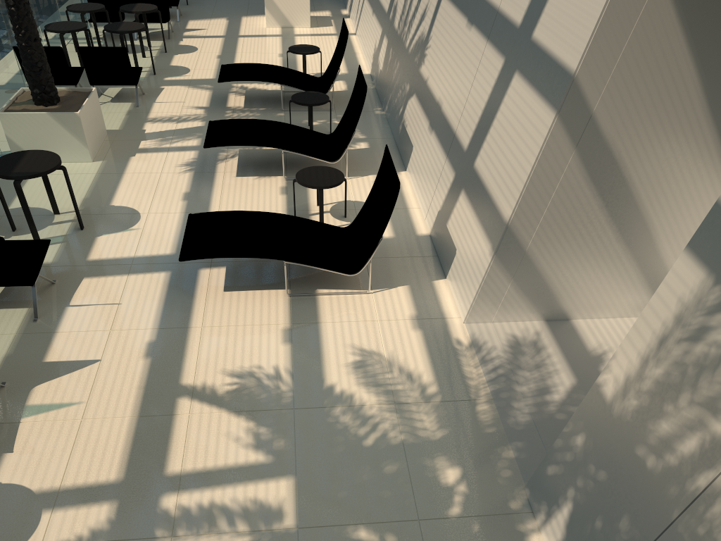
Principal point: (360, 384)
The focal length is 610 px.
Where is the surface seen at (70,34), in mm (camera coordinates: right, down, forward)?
(-5807, -7010, 12304)

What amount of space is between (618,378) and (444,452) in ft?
4.91

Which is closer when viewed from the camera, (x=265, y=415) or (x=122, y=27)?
(x=265, y=415)

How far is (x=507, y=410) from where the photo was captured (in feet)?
16.4

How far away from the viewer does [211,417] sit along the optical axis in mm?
4833

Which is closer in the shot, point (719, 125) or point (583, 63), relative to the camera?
point (583, 63)

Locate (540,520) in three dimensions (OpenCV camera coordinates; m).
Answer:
(1.22, 0.91, 4.15)

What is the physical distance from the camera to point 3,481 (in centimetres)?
431

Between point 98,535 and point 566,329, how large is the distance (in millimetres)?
4363

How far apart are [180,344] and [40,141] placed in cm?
459

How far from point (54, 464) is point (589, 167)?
4.67 metres

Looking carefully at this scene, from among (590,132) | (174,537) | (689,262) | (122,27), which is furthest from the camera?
(122,27)

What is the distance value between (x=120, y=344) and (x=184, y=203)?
274 cm

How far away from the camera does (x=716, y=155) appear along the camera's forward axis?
4.94m

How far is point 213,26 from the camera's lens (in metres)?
13.8

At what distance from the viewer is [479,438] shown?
15.6ft

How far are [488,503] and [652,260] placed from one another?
2915 millimetres

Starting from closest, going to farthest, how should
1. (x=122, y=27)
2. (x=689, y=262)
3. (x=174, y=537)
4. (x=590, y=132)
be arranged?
(x=689, y=262) → (x=174, y=537) → (x=590, y=132) → (x=122, y=27)

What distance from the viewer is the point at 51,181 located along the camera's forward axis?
781cm

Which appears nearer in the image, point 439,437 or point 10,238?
point 439,437

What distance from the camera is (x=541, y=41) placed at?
495cm

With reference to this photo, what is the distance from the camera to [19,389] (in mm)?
4995

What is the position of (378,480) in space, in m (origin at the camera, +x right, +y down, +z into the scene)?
(0.13, 0.69, 4.42)
